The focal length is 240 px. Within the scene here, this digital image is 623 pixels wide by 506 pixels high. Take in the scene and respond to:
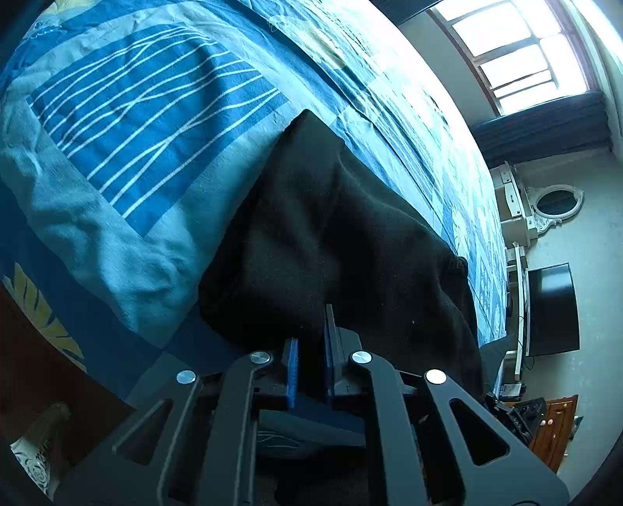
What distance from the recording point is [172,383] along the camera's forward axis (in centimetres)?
5.8

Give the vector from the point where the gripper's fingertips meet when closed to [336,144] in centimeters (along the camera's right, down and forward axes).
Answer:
(1.8, -11.0, 2.5)

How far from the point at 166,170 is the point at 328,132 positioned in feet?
0.358

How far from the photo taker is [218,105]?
131 mm

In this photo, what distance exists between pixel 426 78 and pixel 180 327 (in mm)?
1100

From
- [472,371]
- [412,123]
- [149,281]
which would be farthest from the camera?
[412,123]

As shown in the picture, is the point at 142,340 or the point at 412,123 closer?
the point at 142,340

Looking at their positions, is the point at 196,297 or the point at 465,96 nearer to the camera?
the point at 196,297

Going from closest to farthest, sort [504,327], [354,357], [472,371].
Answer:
[354,357], [472,371], [504,327]

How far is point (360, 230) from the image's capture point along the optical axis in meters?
0.137

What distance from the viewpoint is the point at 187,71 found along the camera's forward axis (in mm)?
119

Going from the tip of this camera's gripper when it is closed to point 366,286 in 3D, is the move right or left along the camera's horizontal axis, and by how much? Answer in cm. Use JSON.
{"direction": "right", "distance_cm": 3.2}

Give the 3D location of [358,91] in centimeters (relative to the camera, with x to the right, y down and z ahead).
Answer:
(6.4, -21.4, 26.4)

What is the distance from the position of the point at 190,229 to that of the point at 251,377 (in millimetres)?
83

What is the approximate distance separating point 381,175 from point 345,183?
0.121 meters

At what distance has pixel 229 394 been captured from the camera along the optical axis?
0.057 m

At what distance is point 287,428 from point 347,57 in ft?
1.525

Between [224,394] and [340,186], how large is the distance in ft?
0.400

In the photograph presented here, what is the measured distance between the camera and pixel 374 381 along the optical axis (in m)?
0.062

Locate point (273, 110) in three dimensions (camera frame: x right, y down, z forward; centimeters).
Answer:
(-2.9, -11.0, 16.3)

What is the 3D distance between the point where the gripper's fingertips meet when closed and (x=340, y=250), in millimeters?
39

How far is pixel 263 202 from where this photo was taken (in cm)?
11.3

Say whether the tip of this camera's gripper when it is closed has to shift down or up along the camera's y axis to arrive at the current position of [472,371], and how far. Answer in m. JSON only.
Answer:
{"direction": "down", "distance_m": 0.112}

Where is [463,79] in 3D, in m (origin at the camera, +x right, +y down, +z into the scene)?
(1.819, -2.058, 1.866)

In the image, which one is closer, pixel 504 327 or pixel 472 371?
pixel 472 371

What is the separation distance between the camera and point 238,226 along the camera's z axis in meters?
0.118

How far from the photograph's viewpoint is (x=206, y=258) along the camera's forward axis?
0.384 feet
